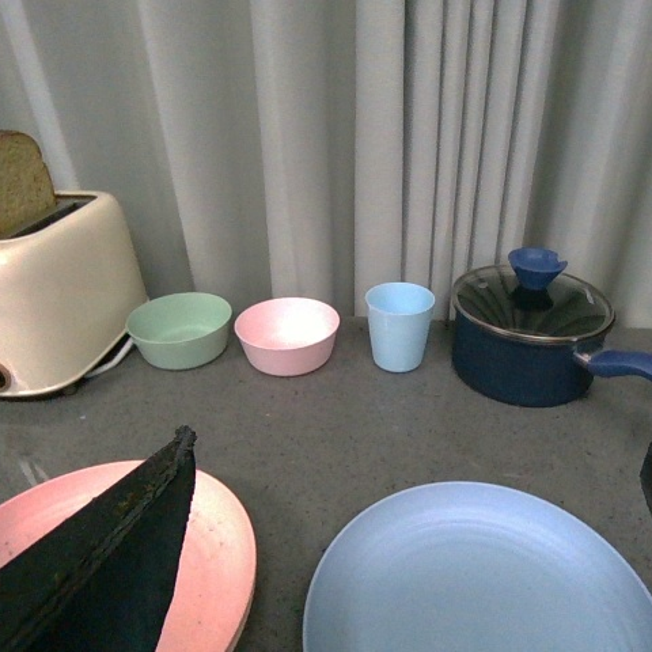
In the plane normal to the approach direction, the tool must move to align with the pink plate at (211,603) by 0.111 m left and 0.257 m down.
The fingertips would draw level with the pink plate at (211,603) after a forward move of 0.137 m.
